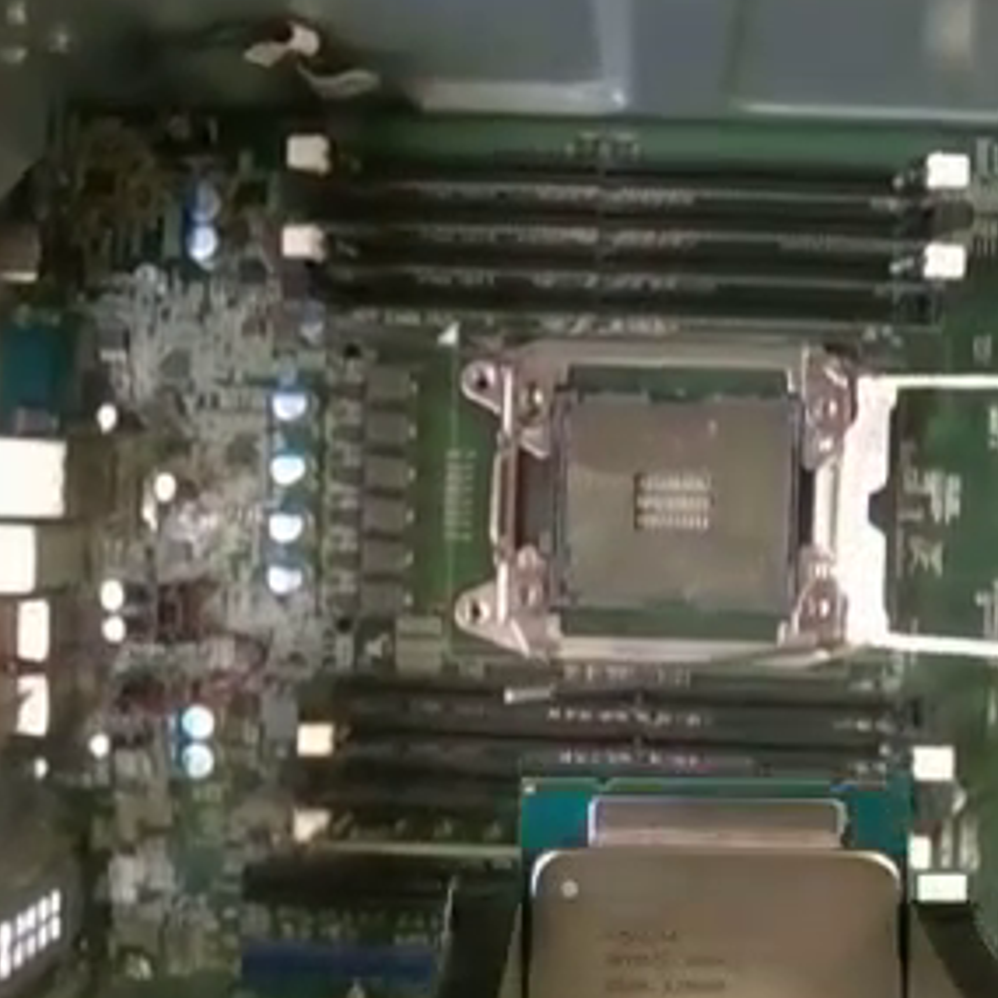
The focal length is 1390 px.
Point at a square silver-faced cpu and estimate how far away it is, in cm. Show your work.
Position in the image: (656, 502)
Edge pixels: (491, 502), (817, 502)
Span in the image = 817 - 491 = 326 px
Actual span ≈ 7.8 cm
Depth = focal length × actual span / span in the image = 1390 × 7.8 / 326 = 33.3 cm
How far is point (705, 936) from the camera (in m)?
0.160
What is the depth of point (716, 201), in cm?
33.1
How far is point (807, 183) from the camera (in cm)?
32.8
